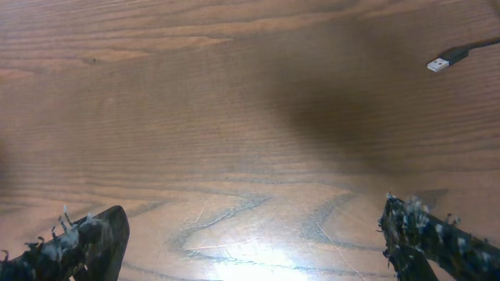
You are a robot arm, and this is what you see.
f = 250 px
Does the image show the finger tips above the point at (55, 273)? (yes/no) Yes
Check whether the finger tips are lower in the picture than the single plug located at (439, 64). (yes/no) Yes
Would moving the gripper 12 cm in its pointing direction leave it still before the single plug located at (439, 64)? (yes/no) Yes
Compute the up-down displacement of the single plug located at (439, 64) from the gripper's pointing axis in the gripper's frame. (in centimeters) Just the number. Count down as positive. -3.7
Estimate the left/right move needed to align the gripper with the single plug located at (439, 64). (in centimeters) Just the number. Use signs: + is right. 18.1
